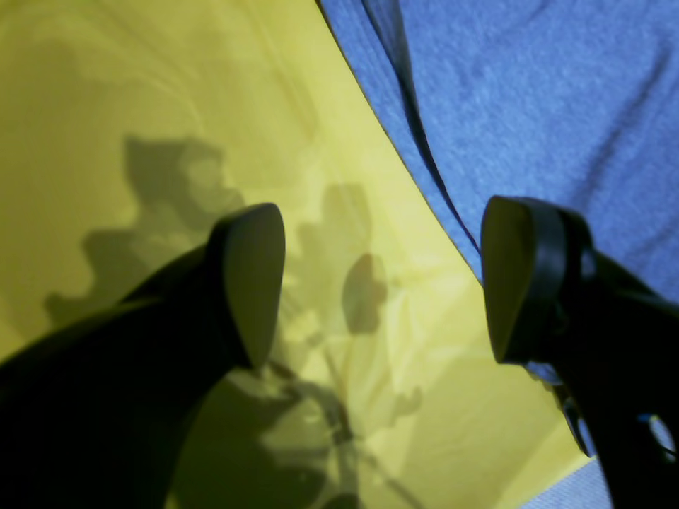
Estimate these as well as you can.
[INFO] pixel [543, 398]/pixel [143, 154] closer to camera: pixel [143, 154]
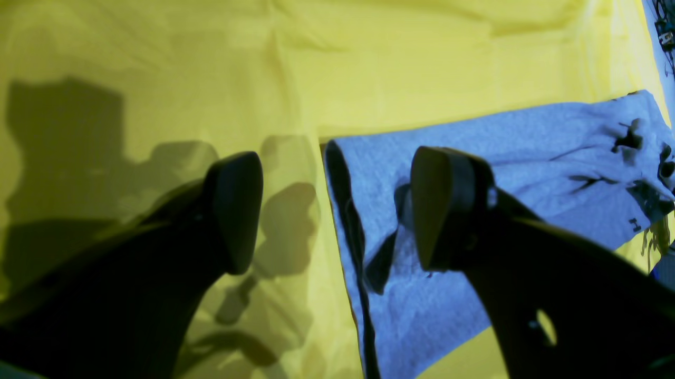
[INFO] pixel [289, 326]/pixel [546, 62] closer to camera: pixel [289, 326]
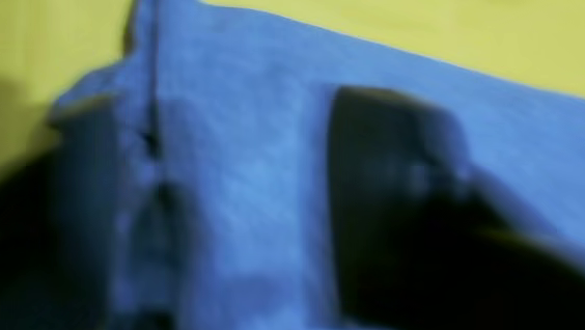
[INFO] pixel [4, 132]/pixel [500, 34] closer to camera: pixel [4, 132]
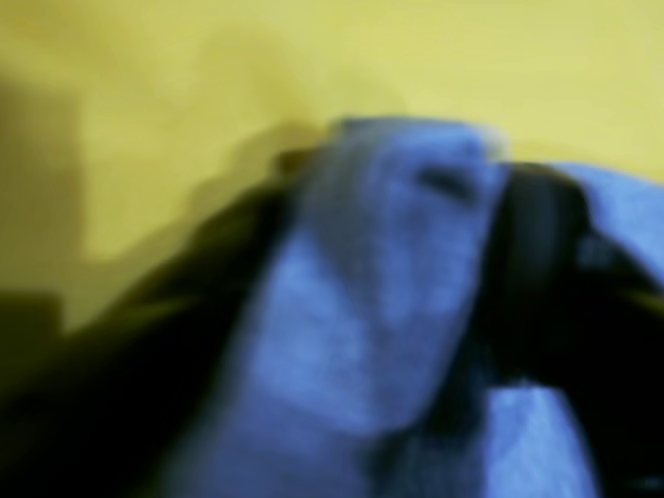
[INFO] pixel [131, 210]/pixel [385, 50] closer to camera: pixel [131, 210]
